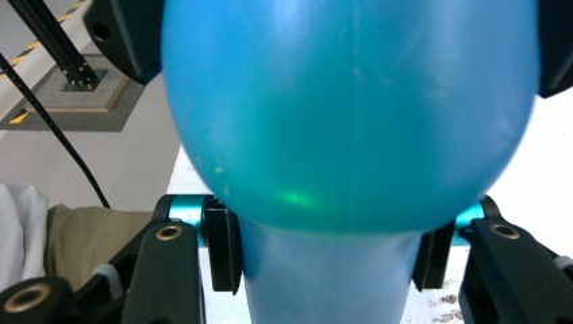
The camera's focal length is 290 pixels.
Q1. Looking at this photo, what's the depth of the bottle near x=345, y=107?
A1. 1.7 inches.

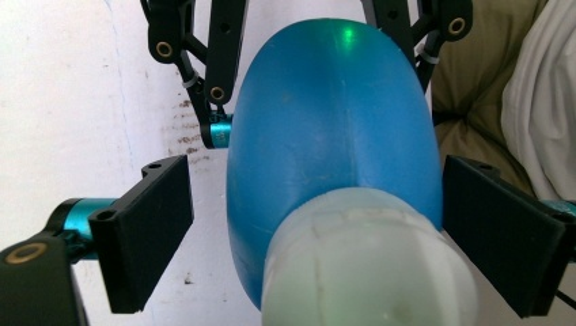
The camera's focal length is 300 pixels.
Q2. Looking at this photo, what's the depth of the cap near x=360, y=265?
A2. 1.9 inches.

